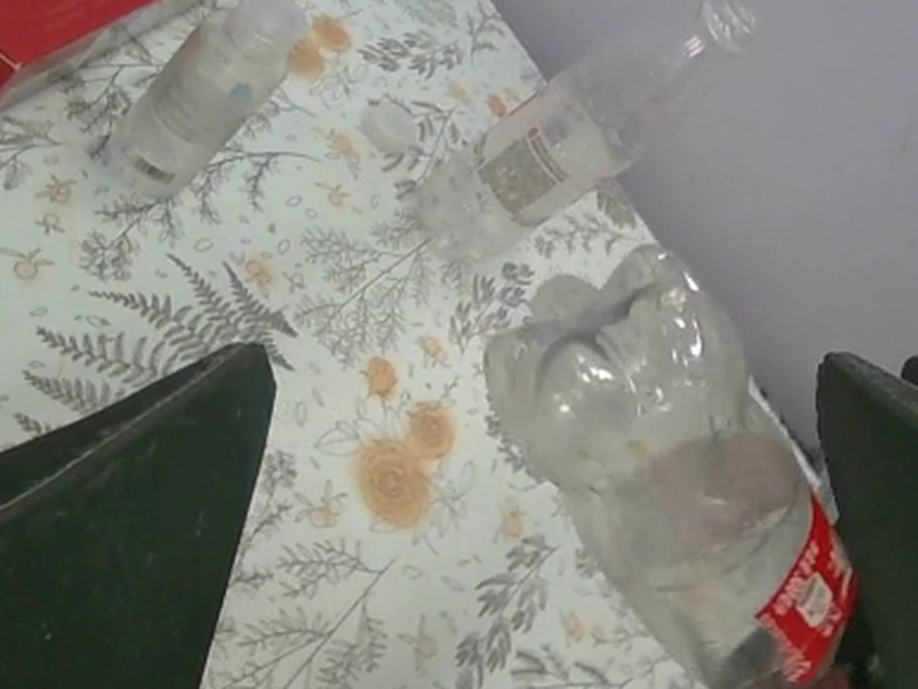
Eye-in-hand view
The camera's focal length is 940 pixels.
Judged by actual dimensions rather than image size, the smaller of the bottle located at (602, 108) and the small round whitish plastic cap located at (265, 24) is the small round whitish plastic cap.
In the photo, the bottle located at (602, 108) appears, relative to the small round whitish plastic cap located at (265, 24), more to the right.
